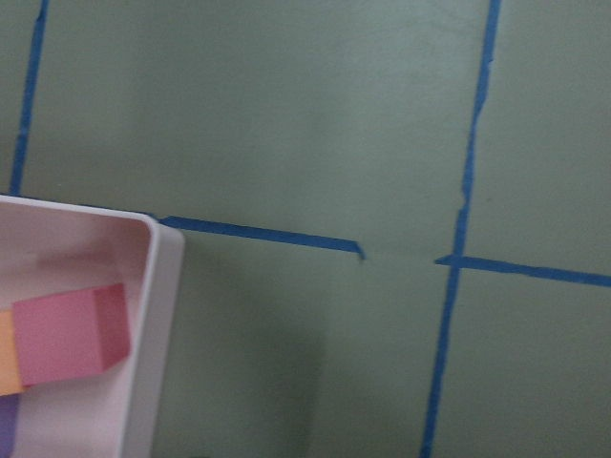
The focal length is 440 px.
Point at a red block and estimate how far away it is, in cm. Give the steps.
Position in the image: (72, 335)
Edge pixels: (65, 292), (79, 376)
Size in the image = √((79 − 65)² + (376 − 292)²) = 85 px
Real size ≈ 6.3 cm
Depth = focal length × real size / size in the image = 440 × 6.3 / 85 = 32.6 cm
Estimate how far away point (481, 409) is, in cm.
38.7
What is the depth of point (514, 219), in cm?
39.0
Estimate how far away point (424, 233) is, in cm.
39.0
